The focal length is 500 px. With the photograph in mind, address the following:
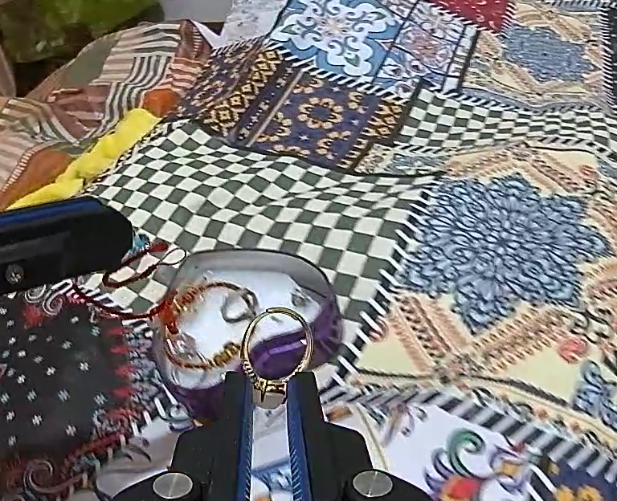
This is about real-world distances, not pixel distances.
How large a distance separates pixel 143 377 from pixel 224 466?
0.209 m

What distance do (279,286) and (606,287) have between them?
18.1cm

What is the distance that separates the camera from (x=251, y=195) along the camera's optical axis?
1.205 feet

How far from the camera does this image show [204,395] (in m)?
0.226

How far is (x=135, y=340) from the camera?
0.290 m

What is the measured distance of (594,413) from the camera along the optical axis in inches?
7.46

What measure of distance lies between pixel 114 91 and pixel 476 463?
94.2 cm

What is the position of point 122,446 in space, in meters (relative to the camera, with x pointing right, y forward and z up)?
(-0.095, 0.232, -0.102)

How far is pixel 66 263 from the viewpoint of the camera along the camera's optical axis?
0.400ft

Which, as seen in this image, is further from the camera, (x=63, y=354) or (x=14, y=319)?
(x=14, y=319)

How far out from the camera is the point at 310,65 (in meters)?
0.486

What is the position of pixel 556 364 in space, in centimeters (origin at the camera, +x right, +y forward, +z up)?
(11.6, 20.6, -5.1)

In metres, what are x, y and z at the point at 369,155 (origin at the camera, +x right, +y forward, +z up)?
(0.052, 0.418, 0.081)

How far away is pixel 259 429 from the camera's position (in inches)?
8.98

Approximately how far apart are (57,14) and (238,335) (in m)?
1.429

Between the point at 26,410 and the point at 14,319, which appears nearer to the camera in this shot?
the point at 26,410

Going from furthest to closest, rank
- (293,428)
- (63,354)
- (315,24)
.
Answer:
(315,24)
(63,354)
(293,428)

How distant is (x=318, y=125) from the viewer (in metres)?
0.449

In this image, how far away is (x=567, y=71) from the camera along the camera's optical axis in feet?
1.690

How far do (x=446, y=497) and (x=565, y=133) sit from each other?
31.6 cm

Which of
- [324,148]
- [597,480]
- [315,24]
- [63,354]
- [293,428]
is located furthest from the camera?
[315,24]

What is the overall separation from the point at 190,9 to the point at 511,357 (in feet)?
5.687

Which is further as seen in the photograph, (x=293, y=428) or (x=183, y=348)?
(x=183, y=348)
